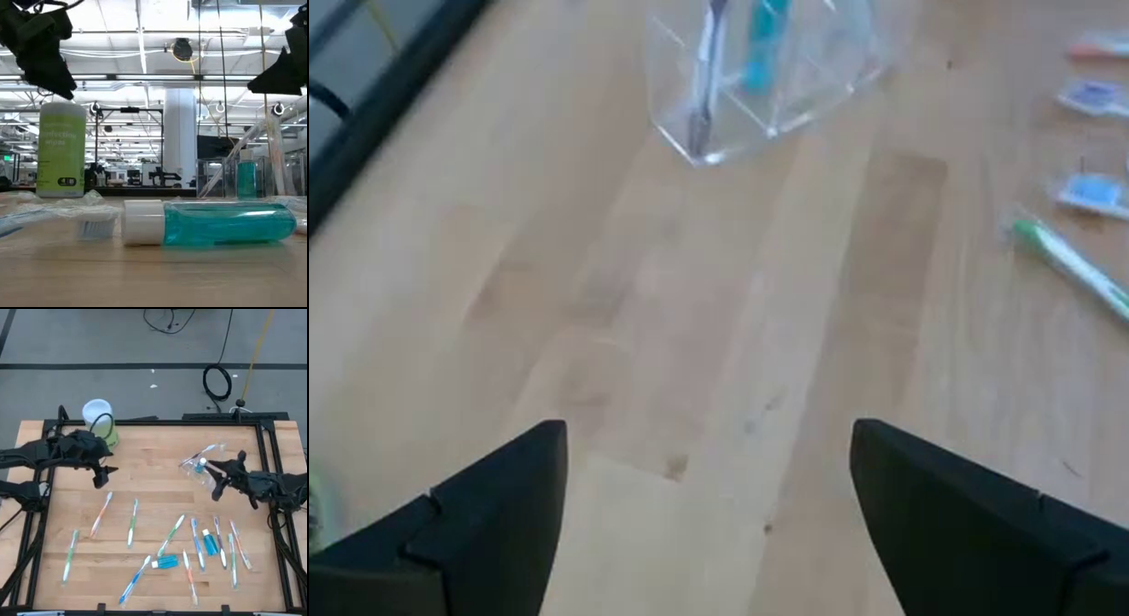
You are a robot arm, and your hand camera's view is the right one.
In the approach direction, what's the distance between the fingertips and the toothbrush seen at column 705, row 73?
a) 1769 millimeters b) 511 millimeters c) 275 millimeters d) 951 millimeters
c
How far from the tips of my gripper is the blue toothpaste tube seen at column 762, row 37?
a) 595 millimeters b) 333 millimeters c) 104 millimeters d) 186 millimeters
b
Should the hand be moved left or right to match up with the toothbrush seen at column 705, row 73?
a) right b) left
a
